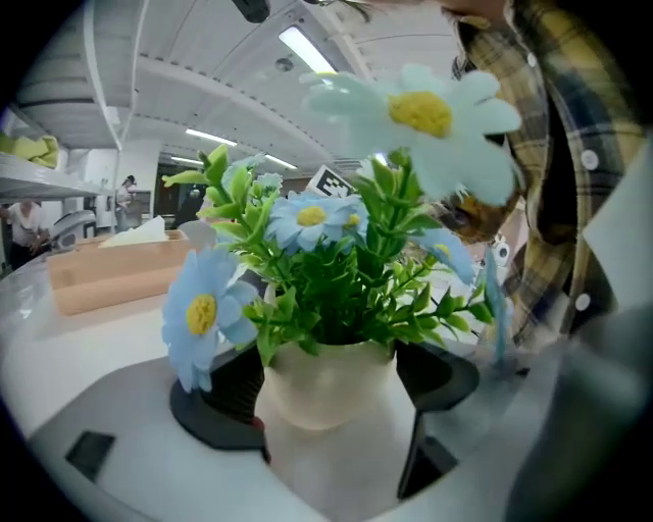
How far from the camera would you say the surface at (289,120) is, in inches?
around 98.7in
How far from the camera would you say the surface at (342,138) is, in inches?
around 117.8in
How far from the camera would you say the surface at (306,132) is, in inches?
around 114.5in
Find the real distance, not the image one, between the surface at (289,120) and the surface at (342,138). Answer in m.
around 1.235m
